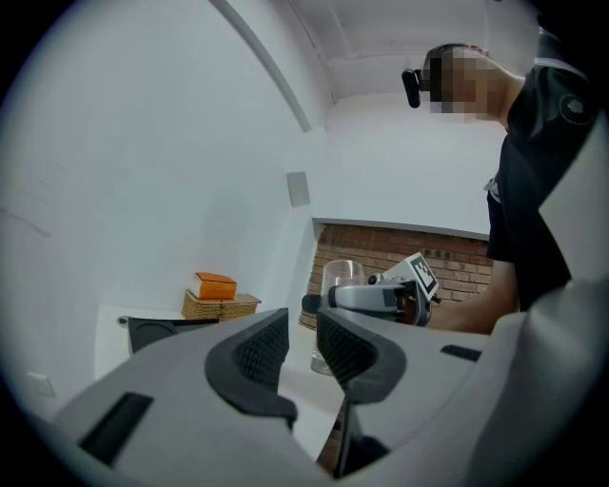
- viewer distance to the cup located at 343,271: 16.1 cm
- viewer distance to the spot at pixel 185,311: 40.2 cm
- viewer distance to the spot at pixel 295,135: 89.1 cm
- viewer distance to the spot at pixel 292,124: 84.1 cm
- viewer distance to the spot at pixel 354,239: 92.2 cm
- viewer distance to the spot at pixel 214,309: 42.7 cm
